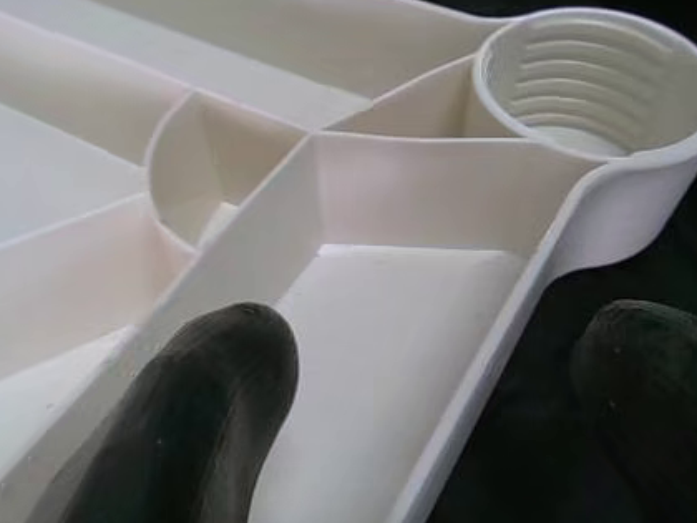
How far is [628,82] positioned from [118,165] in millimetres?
147

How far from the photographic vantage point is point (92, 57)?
19.2 cm

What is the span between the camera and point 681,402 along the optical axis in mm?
71

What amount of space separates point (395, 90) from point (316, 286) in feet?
0.184

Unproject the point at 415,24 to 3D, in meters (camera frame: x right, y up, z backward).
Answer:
(0.020, 0.072, -0.208)

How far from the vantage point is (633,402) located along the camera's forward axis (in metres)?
0.082

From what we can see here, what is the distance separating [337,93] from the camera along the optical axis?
226 millimetres

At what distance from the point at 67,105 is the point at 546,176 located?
0.453 ft

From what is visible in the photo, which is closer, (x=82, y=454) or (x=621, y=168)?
(x=82, y=454)

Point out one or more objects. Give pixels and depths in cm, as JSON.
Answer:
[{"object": "empty threaded socket", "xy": [599, 77], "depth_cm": 19.8}]

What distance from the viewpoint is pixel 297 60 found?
23.1 cm

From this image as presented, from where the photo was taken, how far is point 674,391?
0.073 m

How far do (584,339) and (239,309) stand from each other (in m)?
0.052

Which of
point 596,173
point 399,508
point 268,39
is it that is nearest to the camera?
point 399,508

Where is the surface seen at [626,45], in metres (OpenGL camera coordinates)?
(0.079, 0.061, -0.191)

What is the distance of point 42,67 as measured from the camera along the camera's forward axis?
204 mm

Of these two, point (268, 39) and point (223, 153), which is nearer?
point (223, 153)

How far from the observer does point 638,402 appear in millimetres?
81
